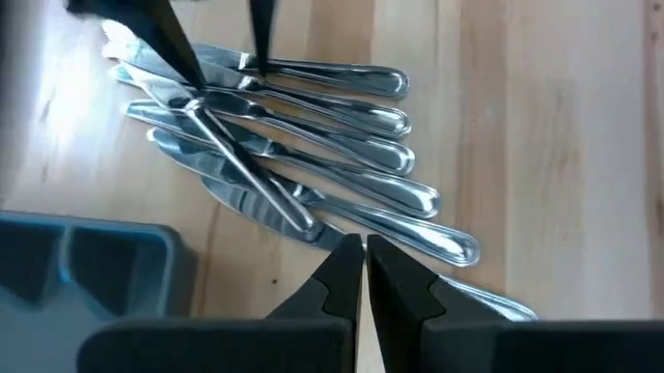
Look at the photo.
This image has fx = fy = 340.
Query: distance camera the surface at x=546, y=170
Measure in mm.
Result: Around 203 mm.
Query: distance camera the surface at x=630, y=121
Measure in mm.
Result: Around 203 mm.
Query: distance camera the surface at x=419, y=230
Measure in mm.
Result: Around 203 mm.
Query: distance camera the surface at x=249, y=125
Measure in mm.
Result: Around 224 mm.
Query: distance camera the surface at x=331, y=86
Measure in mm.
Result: Around 223 mm.
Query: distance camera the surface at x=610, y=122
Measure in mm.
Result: Around 204 mm.
